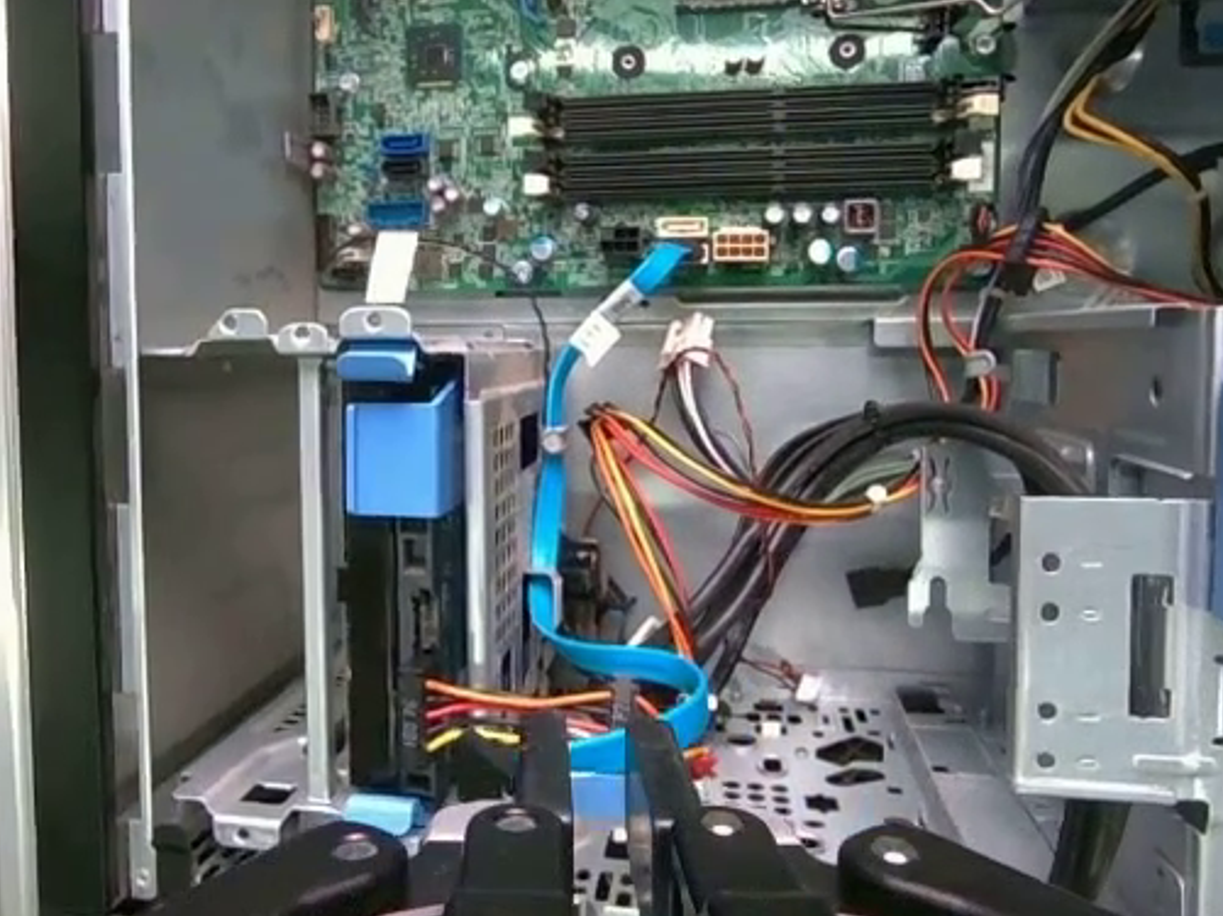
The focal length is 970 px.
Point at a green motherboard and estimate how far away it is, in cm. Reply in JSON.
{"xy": [589, 57], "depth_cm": 35.3}
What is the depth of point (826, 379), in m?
0.35
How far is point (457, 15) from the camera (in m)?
0.36
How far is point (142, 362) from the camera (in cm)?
23.1
